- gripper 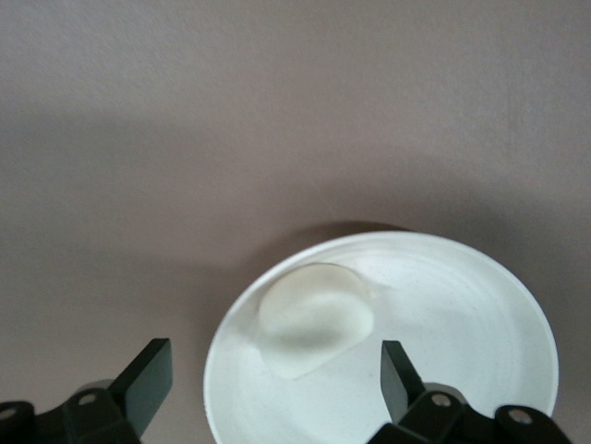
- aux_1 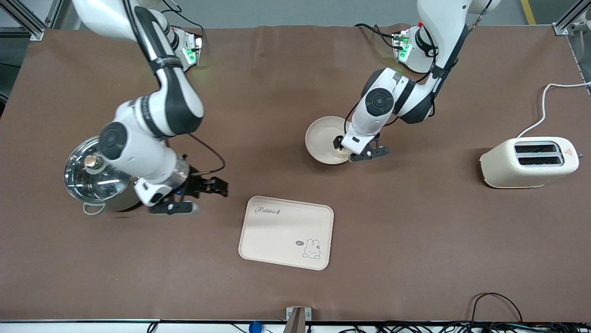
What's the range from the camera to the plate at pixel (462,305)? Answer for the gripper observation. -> 207 mm.
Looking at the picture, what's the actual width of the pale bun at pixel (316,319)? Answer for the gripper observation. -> 71 mm.
